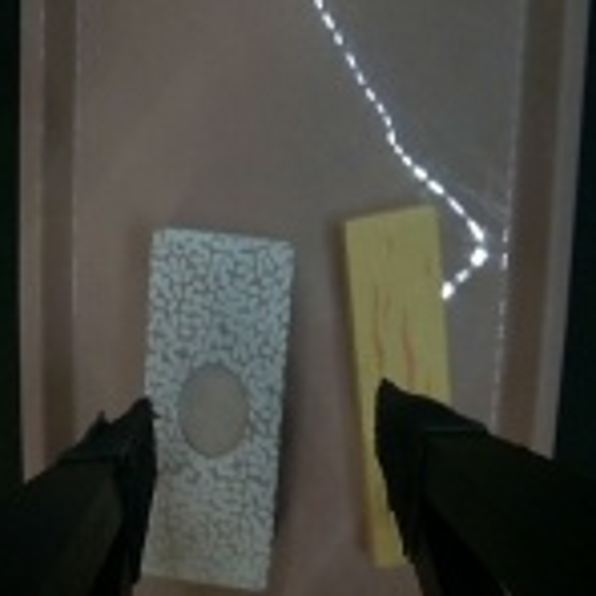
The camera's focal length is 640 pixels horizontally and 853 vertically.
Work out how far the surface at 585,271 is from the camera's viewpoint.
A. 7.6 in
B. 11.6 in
A
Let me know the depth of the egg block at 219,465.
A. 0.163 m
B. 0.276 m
A
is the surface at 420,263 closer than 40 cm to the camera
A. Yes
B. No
A
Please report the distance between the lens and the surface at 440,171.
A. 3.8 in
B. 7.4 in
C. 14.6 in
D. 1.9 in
B
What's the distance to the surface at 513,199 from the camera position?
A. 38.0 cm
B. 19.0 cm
B
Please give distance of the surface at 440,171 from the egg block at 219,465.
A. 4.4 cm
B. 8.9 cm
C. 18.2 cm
B
